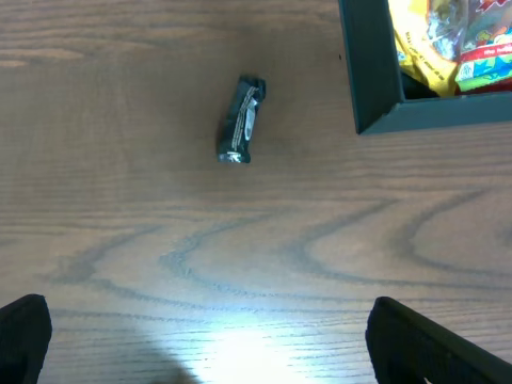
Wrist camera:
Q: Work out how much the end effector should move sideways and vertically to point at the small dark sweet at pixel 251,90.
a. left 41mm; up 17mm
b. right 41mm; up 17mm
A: b
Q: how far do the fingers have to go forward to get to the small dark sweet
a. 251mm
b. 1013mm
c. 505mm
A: a
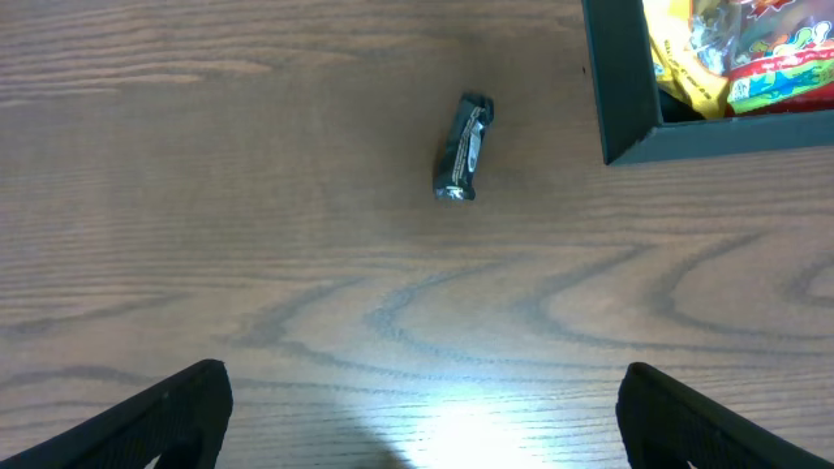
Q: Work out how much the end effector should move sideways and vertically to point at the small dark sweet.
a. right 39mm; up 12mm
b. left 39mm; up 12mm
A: a
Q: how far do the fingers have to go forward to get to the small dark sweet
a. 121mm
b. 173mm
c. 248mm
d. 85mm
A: c
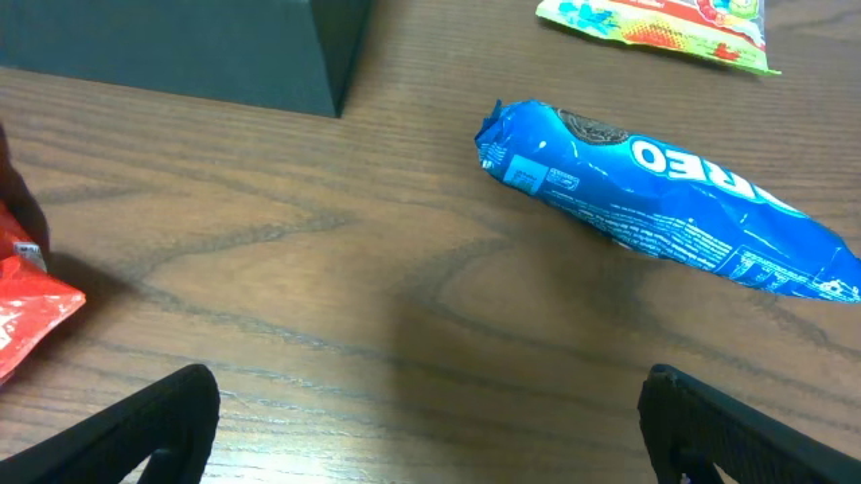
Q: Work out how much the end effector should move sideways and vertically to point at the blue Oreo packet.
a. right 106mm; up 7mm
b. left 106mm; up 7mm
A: a
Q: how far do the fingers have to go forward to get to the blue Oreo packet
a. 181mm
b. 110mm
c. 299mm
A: b
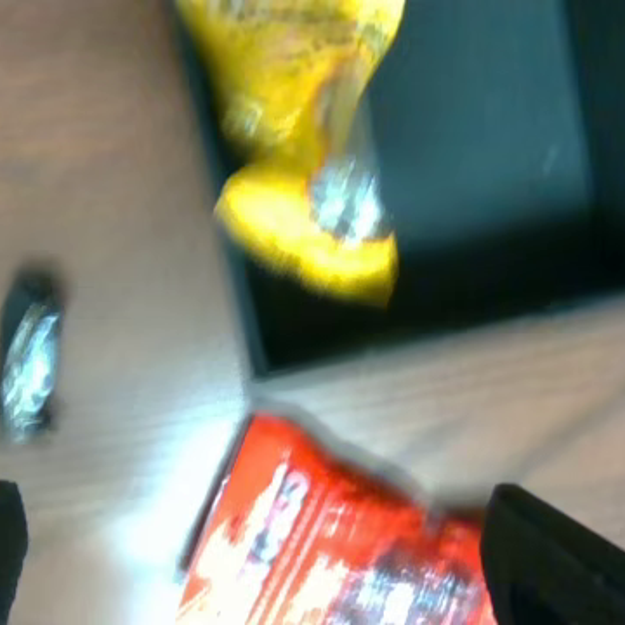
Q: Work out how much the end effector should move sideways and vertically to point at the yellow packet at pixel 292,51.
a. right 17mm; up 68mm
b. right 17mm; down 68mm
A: a
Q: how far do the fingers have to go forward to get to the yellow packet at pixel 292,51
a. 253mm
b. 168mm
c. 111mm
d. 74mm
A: b
